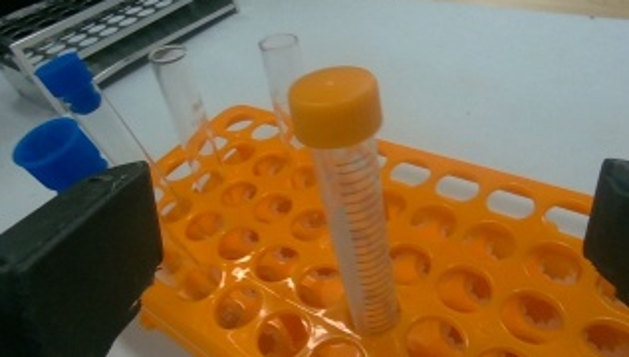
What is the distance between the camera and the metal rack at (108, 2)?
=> Around 42.8 centimetres
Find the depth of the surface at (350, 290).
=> Around 13.2 centimetres
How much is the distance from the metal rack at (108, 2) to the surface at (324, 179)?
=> Around 41.7 centimetres
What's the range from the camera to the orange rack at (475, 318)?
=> Around 13.5 centimetres
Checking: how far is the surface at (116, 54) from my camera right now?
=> Around 45.2 centimetres
